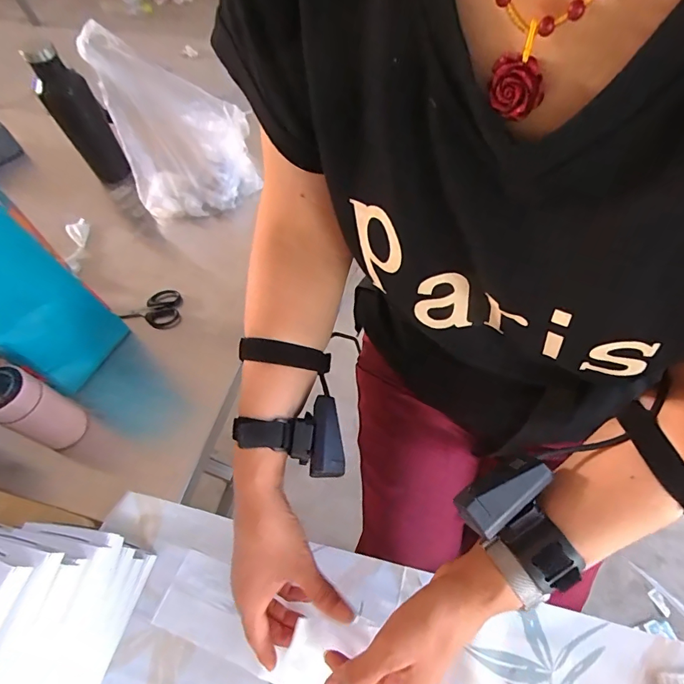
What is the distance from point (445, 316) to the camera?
12.42 inches

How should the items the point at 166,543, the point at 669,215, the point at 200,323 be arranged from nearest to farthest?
the point at 669,215 → the point at 166,543 → the point at 200,323

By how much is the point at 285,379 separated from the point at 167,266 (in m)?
0.534

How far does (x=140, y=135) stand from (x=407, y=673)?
2.787 feet

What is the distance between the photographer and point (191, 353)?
716 millimetres

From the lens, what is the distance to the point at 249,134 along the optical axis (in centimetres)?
91.8

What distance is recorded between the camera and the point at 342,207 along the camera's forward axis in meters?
0.305

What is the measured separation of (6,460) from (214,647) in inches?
18.18

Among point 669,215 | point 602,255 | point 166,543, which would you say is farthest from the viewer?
point 166,543

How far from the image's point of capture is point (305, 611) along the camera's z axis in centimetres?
39.6

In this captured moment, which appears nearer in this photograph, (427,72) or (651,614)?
(427,72)

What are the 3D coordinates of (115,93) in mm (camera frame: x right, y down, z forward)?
(-353, -385, 748)

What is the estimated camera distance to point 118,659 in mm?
418

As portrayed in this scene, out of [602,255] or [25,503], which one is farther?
[25,503]

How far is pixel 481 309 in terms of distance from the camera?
30.4 cm

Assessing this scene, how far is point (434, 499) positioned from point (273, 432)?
0.696ft

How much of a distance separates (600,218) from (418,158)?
9.5 cm

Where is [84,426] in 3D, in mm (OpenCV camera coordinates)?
(-364, 126, 630)

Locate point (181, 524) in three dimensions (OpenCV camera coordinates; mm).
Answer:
(-179, 210, 481)

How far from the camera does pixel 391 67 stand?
21.3cm

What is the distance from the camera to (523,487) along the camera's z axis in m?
0.290

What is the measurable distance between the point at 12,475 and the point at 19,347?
0.194 meters
